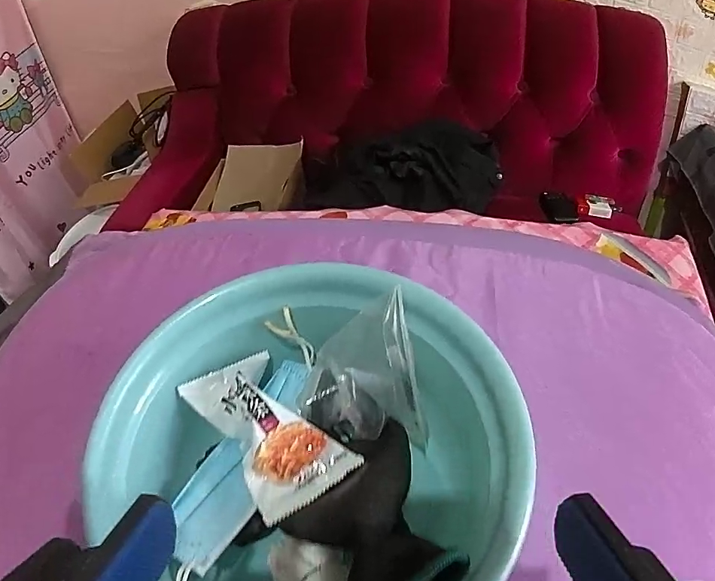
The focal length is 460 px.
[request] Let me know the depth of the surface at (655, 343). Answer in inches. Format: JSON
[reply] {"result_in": 13.6}
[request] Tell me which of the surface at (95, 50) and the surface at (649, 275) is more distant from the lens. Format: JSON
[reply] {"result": "surface at (95, 50)"}
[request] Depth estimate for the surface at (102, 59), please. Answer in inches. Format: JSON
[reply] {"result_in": 47.7}
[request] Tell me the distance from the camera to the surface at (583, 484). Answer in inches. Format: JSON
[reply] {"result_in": 11.0}
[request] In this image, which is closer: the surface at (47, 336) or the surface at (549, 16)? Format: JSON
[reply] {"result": "surface at (47, 336)"}
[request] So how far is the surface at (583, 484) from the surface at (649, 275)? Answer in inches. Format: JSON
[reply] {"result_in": 10.5}
